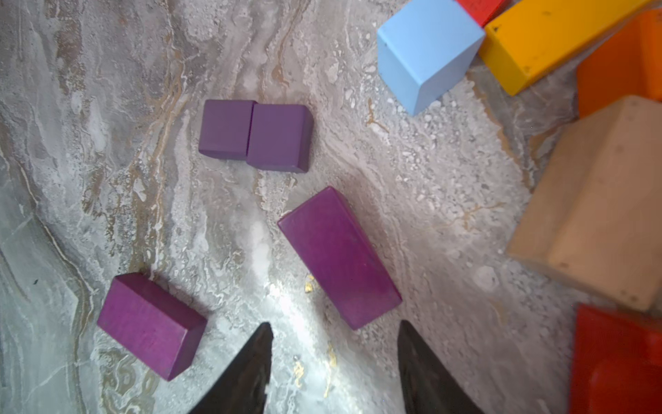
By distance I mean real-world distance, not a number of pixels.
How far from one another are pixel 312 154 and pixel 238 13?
0.103 m

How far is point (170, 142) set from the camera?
0.501 ft

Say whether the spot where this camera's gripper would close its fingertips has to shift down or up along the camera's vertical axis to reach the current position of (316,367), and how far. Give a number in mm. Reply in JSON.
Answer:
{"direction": "down", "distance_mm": 28}

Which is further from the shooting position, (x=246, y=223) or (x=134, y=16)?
(x=134, y=16)

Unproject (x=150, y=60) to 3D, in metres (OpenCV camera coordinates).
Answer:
(-0.127, -0.093, 0.162)

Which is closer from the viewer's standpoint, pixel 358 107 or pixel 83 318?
pixel 358 107

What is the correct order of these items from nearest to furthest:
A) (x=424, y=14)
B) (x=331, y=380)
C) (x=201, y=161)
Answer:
(x=424, y=14) → (x=331, y=380) → (x=201, y=161)

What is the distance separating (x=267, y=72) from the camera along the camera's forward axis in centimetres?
14.1

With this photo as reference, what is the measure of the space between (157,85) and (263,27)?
0.273ft

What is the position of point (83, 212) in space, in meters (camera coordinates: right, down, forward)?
(-0.176, 0.006, 0.165)

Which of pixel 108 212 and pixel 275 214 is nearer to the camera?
pixel 275 214

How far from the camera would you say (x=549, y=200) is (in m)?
0.091

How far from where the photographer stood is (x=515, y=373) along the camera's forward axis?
0.331ft

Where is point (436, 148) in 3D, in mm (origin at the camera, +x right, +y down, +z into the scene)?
(52, -25, 116)

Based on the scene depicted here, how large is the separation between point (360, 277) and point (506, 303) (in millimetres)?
65

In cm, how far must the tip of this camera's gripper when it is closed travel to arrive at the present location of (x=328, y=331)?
2.7

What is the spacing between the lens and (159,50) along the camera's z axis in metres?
0.161

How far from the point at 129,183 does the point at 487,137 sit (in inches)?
8.53

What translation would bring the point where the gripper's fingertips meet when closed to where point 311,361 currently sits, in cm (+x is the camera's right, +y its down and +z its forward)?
(-1.1, 2.6, 2.6)

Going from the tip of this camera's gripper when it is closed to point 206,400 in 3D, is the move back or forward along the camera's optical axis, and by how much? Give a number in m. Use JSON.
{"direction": "back", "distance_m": 0.034}

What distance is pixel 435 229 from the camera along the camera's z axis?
0.370 ft

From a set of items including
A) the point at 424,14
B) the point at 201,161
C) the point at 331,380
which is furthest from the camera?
the point at 201,161

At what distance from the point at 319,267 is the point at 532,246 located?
0.277 feet

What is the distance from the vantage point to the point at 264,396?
9.1cm

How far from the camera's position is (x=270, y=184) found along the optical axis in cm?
13.4

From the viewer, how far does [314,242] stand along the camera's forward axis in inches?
4.13
